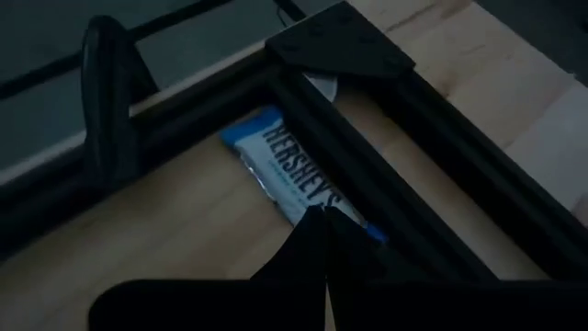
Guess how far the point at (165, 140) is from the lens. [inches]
5.5
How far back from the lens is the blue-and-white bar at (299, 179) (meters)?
0.145
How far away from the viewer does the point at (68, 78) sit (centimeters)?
112.9
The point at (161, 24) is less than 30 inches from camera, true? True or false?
False
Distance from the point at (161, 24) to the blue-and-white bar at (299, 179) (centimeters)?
142.9
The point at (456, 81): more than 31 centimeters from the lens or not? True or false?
False
